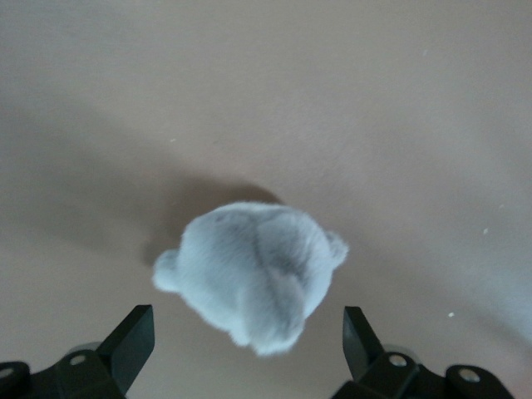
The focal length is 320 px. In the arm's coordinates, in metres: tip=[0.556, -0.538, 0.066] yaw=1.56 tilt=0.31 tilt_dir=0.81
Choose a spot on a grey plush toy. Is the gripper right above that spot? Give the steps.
Grey plush toy: at (253, 275)
Where the gripper would land: (248, 324)
Gap right in the picture ≈ 0.004 m
Gap up in the picture ≈ 0.029 m
Picture right, in the arm's axes = (cos(yaw), sin(yaw)) = (cos(1.56), sin(1.56)) = (0.011, 1.000)
Picture up, in the arm's axes = (-sin(yaw), cos(yaw)) = (-1.000, 0.011)
Move = gap right × picture right + gap up × picture up = 0.004 × (0.011, 1.000) + 0.029 × (-1.000, 0.011) = (-0.029, 0.004) m
Goal = tip + move = (0.556, -0.538) + (-0.029, 0.004) = (0.527, -0.534) m
Distance to move = √((-0.029)² + 0.004²) = 0.029 m
Lined up (within 0.02 m)? 0.029 ≥ 0.02, so no
